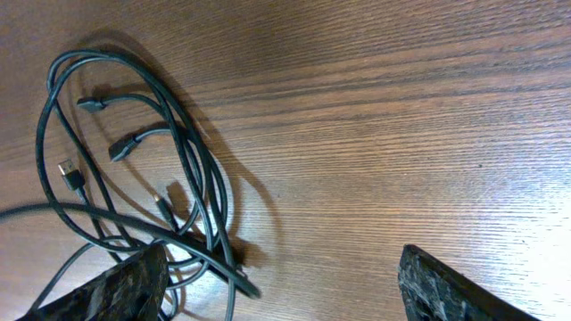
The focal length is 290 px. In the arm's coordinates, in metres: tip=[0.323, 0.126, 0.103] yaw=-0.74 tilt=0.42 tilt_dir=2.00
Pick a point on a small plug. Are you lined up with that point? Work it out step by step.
Small plug: pixel (72, 176)
Where the gripper would land: (347, 169)
Error right in the image ≈ -0.289 m
Error up in the image ≈ -0.043 m
Image right, in the arm's axes = (cos(yaw), sin(yaw)) = (cos(-0.74), sin(-0.74)) = (0.738, -0.674)
Image up, in the arm's axes = (-sin(yaw), cos(yaw)) = (0.674, 0.738)
Move = error right * image right + error up * image up = -0.289 * (0.738, -0.674) + (-0.043) * (0.674, 0.738) = (-0.242, 0.163) m
Goal = tip + move = (0.323, 0.126) + (-0.242, 0.163) = (0.081, 0.289) m
Length of the move = sqrt((-0.242)^2 + 0.163^2) = 0.292 m
Lined up (within 0.02 m)? 0.292 >= 0.02, so no
